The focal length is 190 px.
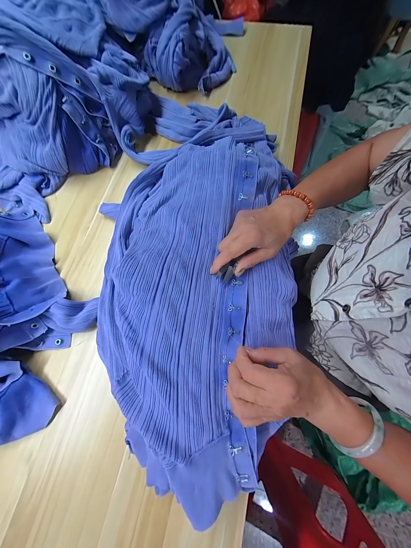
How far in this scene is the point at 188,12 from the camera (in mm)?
429

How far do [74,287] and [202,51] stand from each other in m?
0.658

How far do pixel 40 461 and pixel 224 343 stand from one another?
34.9 cm

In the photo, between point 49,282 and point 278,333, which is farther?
point 49,282

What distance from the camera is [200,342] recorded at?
0.269 m

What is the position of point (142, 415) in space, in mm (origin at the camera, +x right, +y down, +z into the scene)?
(-81, 184, 240)

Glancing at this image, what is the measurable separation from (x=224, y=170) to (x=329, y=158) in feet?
4.601

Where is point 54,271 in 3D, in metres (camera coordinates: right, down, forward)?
(-0.303, -0.003, 0.378)

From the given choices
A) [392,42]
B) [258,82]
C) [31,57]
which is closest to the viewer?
[31,57]

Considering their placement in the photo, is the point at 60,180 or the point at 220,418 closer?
the point at 220,418

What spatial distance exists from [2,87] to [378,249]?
0.679 metres

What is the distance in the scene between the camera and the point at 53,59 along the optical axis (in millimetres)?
335

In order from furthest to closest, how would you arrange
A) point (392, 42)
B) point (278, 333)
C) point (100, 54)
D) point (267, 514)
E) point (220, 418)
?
point (392, 42), point (267, 514), point (100, 54), point (278, 333), point (220, 418)

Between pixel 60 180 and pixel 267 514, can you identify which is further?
pixel 267 514

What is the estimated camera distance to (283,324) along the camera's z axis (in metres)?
0.295

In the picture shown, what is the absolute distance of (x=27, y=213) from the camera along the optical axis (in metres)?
0.412

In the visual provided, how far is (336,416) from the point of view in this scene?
8.64 inches

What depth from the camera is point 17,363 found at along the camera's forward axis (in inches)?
12.09

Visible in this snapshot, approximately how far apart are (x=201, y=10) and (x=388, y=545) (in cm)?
194.7

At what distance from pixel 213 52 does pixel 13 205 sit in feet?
2.073

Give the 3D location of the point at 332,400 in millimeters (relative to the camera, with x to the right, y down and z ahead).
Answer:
(150, 150, 219)

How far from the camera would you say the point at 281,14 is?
52.47 inches

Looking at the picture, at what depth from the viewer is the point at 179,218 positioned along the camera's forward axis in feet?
1.000
